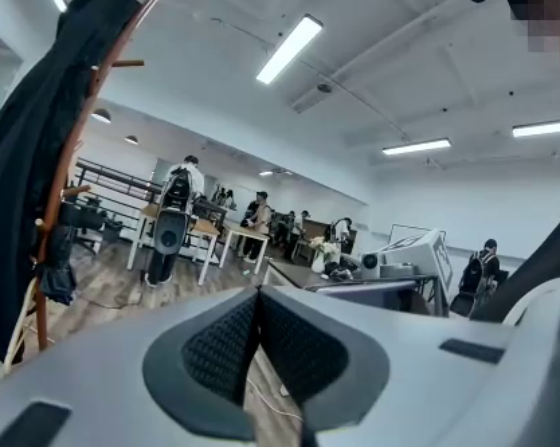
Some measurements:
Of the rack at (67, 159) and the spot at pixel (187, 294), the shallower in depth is the rack at (67, 159).
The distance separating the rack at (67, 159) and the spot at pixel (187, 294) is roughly 7 ft.
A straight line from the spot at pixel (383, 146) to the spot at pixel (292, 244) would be 10 ft long.
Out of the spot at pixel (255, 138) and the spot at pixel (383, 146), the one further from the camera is the spot at pixel (383, 146).
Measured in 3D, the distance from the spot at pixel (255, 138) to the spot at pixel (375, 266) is 12 ft.
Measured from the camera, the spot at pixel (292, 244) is 17 ft away.
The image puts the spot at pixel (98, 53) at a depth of 1 ft.
